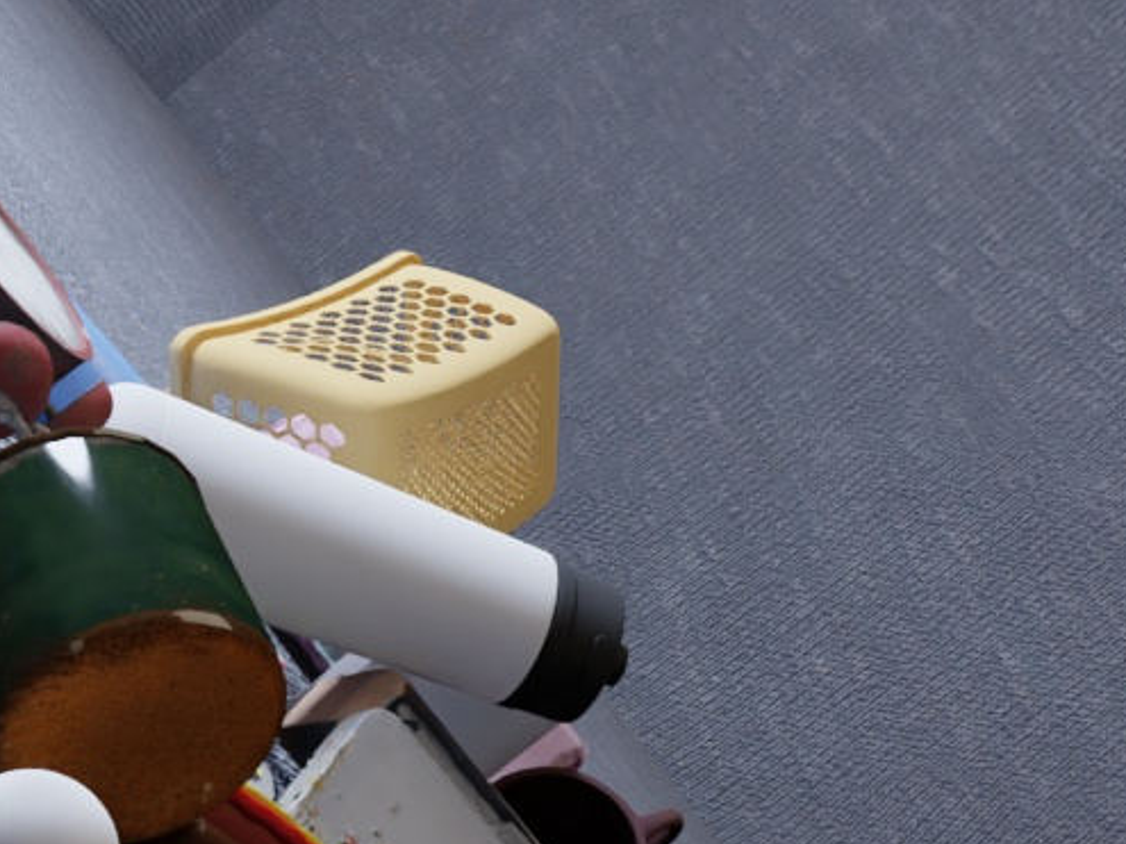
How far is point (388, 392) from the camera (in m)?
0.91
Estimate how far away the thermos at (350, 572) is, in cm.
82.3
